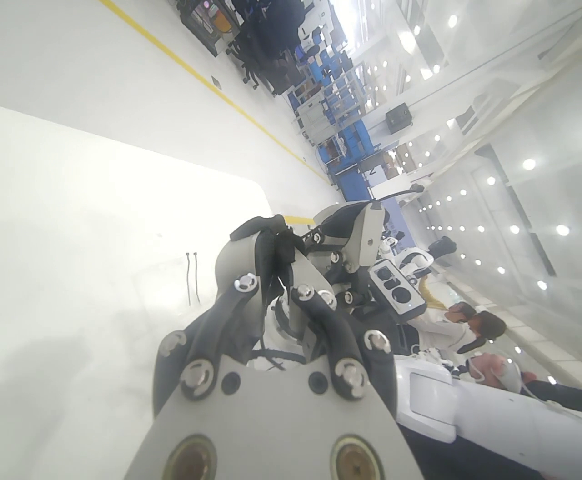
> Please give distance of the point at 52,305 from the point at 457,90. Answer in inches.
Roughly 259.0 in in a straight line.
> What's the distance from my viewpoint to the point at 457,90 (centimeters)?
430.9 cm.
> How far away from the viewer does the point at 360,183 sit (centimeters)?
Close to 586.8 cm.
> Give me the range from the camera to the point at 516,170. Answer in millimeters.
About 4313 mm.
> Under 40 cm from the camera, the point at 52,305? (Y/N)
Y.
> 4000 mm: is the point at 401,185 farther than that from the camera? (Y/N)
Y.
